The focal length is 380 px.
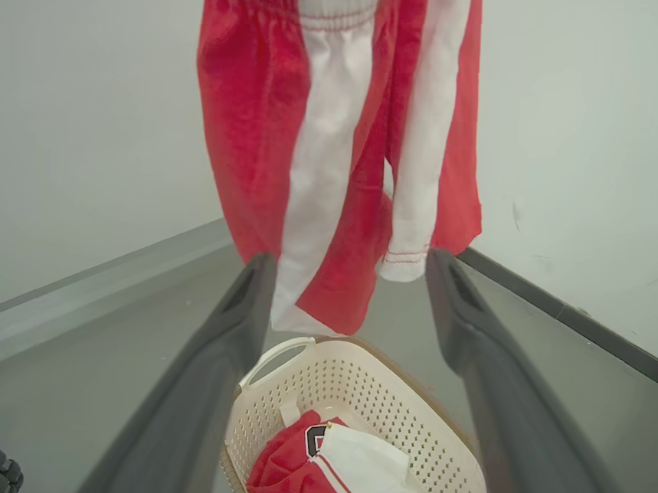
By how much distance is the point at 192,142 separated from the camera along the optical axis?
0.788 metres

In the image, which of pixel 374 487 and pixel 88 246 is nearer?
pixel 374 487

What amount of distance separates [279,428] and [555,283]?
61.2 centimetres

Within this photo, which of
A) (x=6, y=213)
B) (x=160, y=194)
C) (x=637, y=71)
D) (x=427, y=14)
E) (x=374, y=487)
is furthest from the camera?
(x=160, y=194)

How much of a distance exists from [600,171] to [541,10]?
286mm

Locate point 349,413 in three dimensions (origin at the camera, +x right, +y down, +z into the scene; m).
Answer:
(0.031, 0.245, 0.534)

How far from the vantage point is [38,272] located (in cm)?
75.3

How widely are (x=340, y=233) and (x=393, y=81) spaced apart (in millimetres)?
54

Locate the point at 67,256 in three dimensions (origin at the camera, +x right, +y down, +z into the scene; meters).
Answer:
(-0.536, 0.021, 0.770)

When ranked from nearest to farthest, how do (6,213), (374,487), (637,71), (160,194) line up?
1. (374,487)
2. (637,71)
3. (6,213)
4. (160,194)

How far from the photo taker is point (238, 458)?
44.3 cm

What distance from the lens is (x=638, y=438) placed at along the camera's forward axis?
2.050 feet

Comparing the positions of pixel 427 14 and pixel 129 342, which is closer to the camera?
pixel 427 14

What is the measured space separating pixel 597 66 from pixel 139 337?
958 mm

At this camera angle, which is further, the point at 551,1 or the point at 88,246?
the point at 88,246

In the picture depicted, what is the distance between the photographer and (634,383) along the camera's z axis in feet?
2.253

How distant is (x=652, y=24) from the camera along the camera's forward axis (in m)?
0.530

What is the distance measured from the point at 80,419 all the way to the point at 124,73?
1.959 feet

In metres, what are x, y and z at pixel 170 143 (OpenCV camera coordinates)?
(-0.312, -0.203, 0.765)

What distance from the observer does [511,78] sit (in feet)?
2.337

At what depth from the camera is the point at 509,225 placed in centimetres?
79.9

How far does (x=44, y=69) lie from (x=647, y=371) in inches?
45.95

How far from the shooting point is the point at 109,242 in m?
0.805
